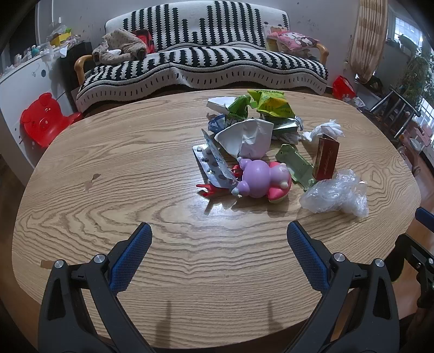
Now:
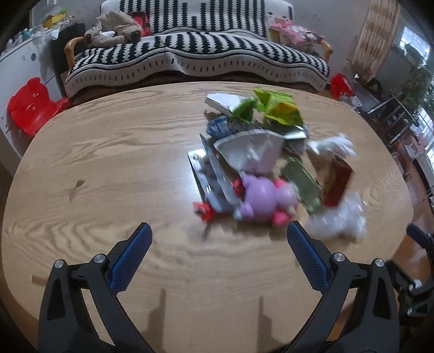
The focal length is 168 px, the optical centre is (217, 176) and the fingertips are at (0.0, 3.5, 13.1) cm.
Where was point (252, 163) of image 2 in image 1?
[247, 148]
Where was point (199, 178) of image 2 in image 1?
[202, 164]
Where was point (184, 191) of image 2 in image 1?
[189, 176]
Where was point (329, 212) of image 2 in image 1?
[322, 185]
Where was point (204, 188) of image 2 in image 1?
[206, 173]
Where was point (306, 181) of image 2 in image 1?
[300, 163]
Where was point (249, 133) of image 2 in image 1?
[241, 122]
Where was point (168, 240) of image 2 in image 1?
[173, 218]
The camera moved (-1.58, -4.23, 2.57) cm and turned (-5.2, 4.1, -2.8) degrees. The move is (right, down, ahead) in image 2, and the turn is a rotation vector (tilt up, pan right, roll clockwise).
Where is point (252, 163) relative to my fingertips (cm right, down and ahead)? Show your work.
Same point in image 1: (247, 148)
Lens distortion: small
Corrected for the turn = (247, 148) rotated by (5.2, -4.1, 2.8) degrees = (237, 134)
Disparity in y = 134 - 163 = -29 px
Pixels from centre = 134 - 176 = -42 px
Depth = (focal length * move down - pixels from centre * move ahead) / disparity = (168 * (-4.23) - (-42) * 2.57) / (-29) = (-710.64 - (-107.94)) / (-29) = -602.7 / (-29) = 20.8 cm
Right of the camera = (x - centre x) * depth / focal length = (252 - 217) * 20.8 / 168 = 4.3 cm
Down from the camera = (y - centre y) * depth / focal length = (163 - 176) * 20.8 / 168 = -1.6 cm
Offset = (right, down, depth) - fingertips = (4.3, -1.6, 20.8) - (0.0, 3.5, 13.1) = (4.3, -5.1, 7.7) cm
Is that point where the fingertips would close? no
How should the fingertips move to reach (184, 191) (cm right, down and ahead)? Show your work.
Same point in image 1: (189, 176)
Lens distortion: small
Corrected for the turn = (189, 176) rotated by (5.2, -4.1, 2.8) degrees = (177, 159)
Disparity in y = 159 - 191 = -32 px
Pixels from centre = 159 - 176 = -17 px
Depth = (focal length * move down - pixels from centre * move ahead) / disparity = (168 * (-4.23) - (-17) * 2.57) / (-32) = (-710.64 - (-43.69)) / (-32) = -666.95 / (-32) = 20.8 cm
Right of the camera = (x - centre x) * depth / focal length = (184 - 217) * 20.8 / 168 = -4.1 cm
Down from the camera = (y - centre y) * depth / focal length = (191 - 176) * 20.8 / 168 = 1.9 cm
Offset = (right, down, depth) - fingertips = (-4.1, 1.9, 20.8) - (0.0, 3.5, 13.1) = (-4.1, -1.6, 7.7) cm
Is that point where the fingertips would close? no
